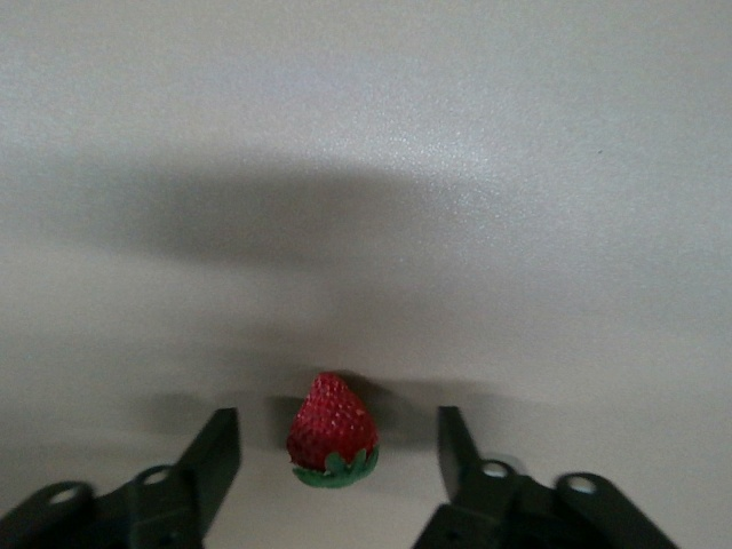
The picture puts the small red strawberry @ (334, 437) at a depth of 143 mm.
